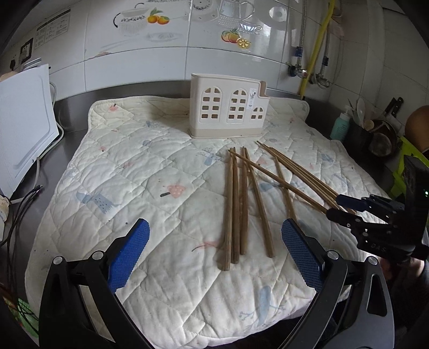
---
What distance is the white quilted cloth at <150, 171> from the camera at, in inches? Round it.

10

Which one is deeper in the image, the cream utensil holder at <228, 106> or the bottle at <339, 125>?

bottle

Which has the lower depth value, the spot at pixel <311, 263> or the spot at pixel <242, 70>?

spot at pixel <311, 263>

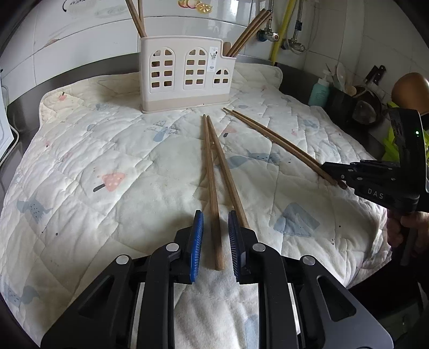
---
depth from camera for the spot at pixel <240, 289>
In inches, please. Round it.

4

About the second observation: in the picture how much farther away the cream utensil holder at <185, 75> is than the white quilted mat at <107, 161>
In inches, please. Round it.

4

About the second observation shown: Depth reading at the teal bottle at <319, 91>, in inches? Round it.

18

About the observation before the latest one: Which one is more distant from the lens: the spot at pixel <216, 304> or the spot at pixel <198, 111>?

spot at pixel <198, 111>

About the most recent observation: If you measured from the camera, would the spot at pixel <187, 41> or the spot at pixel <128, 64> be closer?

spot at pixel <187, 41>

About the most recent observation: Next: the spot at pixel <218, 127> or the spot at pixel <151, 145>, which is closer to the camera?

spot at pixel <151, 145>

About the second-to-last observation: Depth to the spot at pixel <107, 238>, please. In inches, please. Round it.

6

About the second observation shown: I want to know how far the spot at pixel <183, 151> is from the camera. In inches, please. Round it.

8

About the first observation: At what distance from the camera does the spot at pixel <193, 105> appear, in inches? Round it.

13

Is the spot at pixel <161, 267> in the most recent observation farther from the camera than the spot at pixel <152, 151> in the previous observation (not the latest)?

no

